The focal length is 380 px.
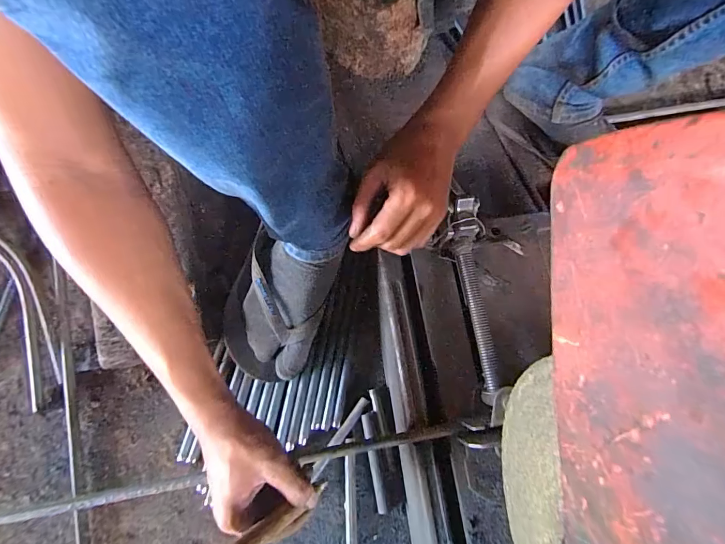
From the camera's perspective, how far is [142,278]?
1.000ft

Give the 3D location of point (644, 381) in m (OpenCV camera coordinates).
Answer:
(0.071, 0.028, 0.095)

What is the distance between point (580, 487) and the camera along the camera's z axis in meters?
0.122

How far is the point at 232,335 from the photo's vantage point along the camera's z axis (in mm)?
456

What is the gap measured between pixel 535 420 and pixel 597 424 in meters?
0.097

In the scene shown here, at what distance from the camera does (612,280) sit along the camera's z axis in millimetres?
103

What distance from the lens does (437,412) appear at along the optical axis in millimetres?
405

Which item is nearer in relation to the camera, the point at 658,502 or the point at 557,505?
the point at 658,502

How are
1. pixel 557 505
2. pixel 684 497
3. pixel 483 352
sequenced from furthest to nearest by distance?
1. pixel 483 352
2. pixel 557 505
3. pixel 684 497

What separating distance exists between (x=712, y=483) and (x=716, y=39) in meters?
0.482

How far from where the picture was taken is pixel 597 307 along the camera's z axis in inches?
4.31

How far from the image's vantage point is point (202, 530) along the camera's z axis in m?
0.425

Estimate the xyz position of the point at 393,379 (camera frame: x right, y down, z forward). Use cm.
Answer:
(3.7, 12.6, 44.4)

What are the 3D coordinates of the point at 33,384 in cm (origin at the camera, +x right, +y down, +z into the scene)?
(-39.4, 13.5, 45.3)

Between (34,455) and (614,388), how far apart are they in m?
0.598

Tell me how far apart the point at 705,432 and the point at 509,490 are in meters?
0.194

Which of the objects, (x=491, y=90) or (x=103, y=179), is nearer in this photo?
(x=103, y=179)

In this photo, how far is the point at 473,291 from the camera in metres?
0.411

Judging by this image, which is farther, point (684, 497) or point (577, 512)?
point (577, 512)

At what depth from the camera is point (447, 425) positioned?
40.0 centimetres

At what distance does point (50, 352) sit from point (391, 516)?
0.452 metres

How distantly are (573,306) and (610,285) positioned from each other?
0.017m

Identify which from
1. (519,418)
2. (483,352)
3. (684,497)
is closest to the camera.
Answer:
(684,497)
